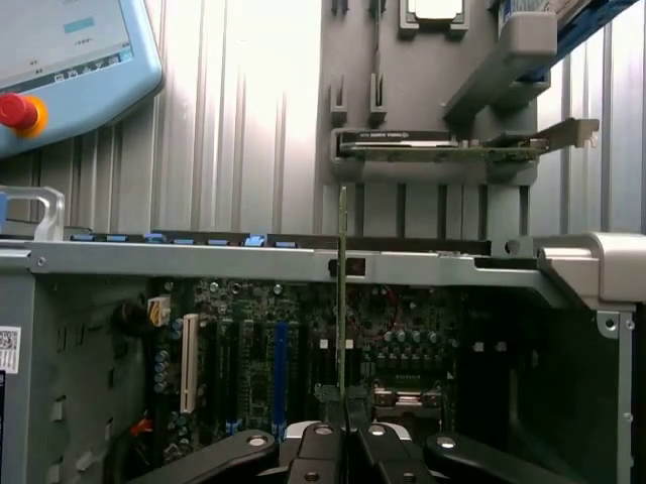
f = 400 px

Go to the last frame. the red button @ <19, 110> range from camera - 13.0 inches
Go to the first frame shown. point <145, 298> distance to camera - 14.0 inches
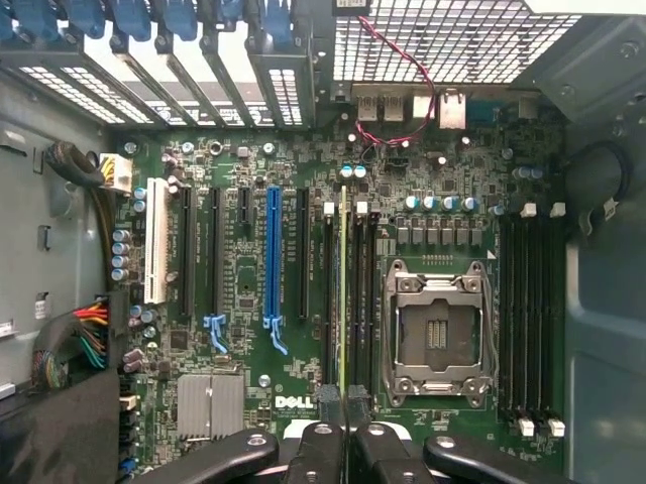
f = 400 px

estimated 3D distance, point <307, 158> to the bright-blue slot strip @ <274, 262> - 3.1 inches
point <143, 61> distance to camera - 7.4 inches
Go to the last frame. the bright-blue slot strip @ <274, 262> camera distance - 10.9 inches
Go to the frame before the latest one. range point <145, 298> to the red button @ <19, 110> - 7.5 inches
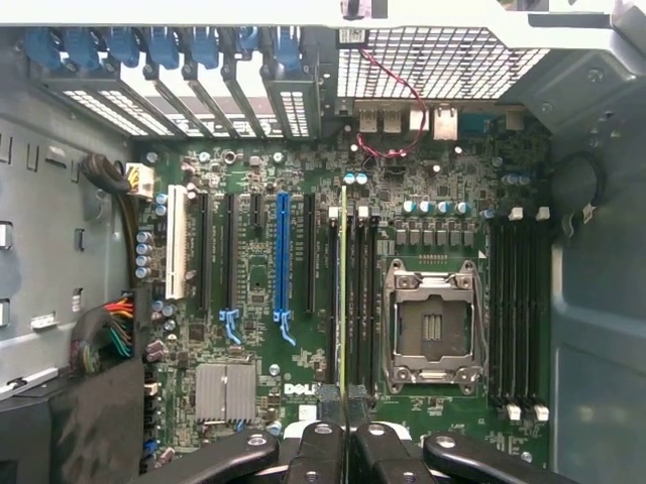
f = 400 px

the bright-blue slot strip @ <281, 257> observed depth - 11.9 inches
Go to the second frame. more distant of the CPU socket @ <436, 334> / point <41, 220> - the CPU socket @ <436, 334>
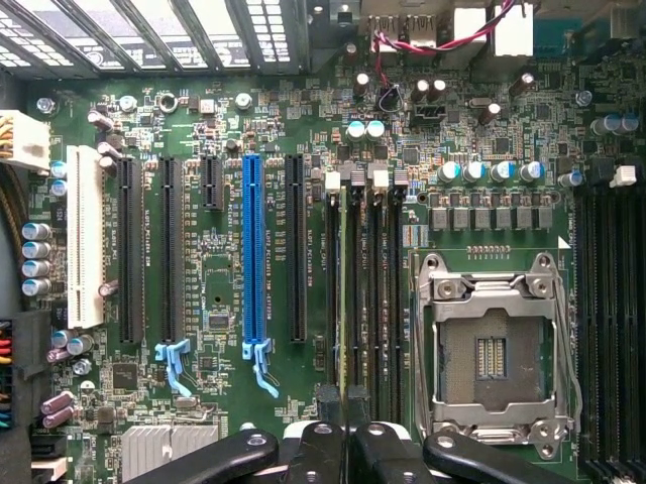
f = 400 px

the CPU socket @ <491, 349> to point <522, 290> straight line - 1.3 inches
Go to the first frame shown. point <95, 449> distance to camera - 11.2 inches
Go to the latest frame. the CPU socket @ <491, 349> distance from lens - 7.7 inches
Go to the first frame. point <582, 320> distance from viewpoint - 9.9 inches
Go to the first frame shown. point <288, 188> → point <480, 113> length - 7.8 inches
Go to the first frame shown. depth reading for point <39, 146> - 14.0 inches
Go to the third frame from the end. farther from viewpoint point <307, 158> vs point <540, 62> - point <307, 158>
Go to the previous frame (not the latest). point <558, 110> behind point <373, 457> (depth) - 6.1 inches
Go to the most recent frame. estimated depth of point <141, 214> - 7.8 inches
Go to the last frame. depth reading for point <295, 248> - 7.6 inches
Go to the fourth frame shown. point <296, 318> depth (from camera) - 7.6 inches
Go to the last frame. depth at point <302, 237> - 7.7 inches
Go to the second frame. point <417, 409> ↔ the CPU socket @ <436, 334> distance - 2.2 inches
